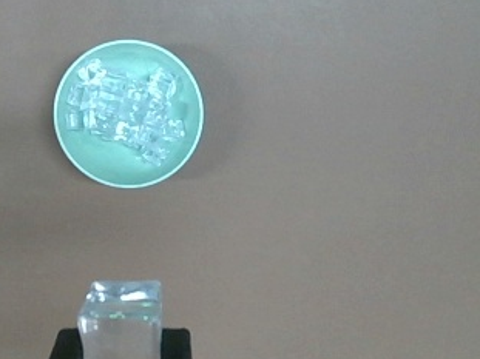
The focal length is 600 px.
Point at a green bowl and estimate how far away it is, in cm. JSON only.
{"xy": [108, 164], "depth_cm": 56.8}
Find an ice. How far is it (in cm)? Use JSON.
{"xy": [119, 319], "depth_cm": 15.6}
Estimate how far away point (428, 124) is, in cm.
59.3
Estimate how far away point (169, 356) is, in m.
0.141
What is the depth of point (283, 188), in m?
0.603
